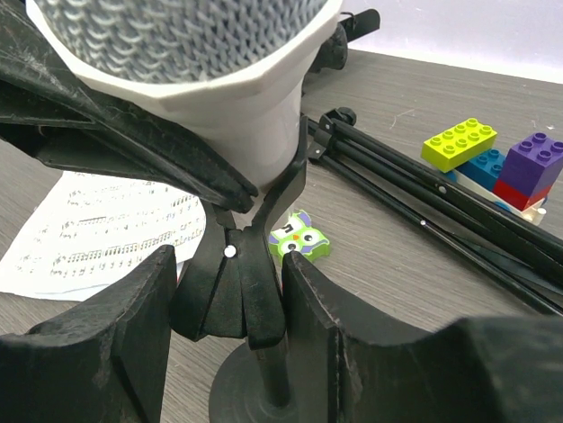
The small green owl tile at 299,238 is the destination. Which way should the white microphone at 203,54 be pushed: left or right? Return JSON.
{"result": "right"}
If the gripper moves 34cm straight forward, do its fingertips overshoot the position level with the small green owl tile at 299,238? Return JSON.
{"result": true}
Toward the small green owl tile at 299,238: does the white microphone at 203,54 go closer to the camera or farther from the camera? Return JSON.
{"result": "farther"}
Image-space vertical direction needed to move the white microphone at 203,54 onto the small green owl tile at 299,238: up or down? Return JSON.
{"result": "down"}
